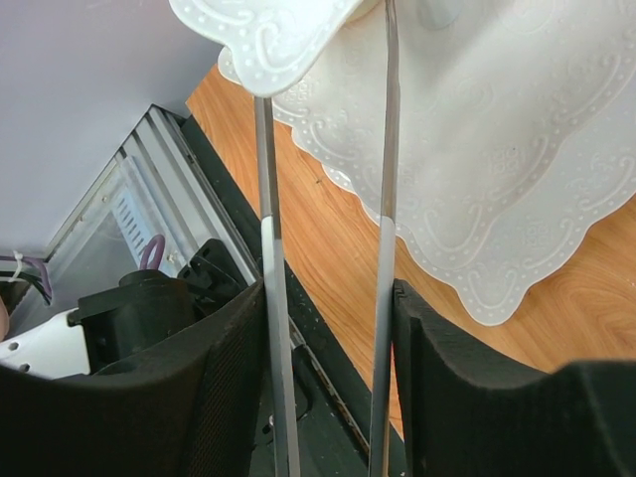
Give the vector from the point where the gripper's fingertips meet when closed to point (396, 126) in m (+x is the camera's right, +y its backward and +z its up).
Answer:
(0.034, -0.064, 0.075)

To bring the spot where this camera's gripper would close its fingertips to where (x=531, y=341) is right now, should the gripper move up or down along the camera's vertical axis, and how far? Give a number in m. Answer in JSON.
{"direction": "down", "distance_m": 0.053}

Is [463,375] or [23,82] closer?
[463,375]

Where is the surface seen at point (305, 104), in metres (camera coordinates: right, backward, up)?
(-0.007, -0.241, 0.075)

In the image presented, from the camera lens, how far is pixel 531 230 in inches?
11.08

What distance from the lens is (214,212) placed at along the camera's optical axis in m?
0.469

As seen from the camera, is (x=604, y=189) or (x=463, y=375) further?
(x=604, y=189)

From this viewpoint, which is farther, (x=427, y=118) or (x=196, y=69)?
(x=196, y=69)

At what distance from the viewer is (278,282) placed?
0.445 feet

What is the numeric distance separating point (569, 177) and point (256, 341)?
0.250m

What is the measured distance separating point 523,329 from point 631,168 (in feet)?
0.412

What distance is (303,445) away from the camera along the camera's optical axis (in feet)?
1.225

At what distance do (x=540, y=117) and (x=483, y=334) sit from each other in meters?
0.178

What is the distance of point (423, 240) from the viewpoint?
0.635 ft

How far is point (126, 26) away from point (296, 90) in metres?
0.322

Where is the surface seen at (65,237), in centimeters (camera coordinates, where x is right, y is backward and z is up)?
(-35.0, -61.8, 0.2)

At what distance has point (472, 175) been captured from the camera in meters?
0.193

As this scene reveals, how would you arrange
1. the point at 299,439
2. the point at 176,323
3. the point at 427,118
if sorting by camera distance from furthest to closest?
1. the point at 299,439
2. the point at 176,323
3. the point at 427,118

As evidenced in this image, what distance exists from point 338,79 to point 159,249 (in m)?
0.344

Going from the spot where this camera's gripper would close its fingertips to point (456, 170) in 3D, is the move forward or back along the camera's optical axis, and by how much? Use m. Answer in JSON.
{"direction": "forward", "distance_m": 0.050}

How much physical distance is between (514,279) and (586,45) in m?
0.157

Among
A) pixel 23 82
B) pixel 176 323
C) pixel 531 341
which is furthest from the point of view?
pixel 23 82

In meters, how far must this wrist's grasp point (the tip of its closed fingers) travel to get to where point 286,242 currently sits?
0.264

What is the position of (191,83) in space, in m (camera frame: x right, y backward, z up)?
(-0.160, -0.555, 0.197)

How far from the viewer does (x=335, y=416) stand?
361 millimetres

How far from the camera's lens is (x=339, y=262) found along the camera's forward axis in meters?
0.376

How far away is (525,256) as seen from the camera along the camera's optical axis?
10.99 inches
